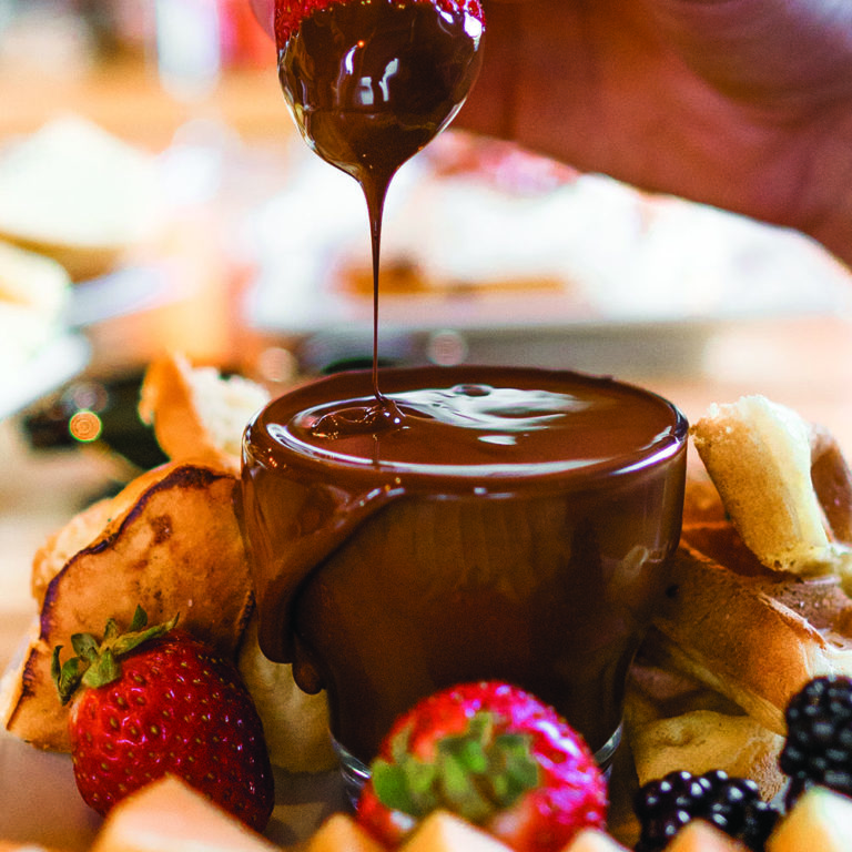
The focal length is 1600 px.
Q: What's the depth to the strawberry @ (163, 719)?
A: 26.2 centimeters.
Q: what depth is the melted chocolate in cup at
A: 24.5 centimeters.
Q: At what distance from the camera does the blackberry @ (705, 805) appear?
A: 24.4 centimeters.
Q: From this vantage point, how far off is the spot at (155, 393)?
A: 33.1 centimeters.
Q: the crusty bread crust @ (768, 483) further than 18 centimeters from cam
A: Yes.
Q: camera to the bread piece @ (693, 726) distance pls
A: 27.9 centimeters.
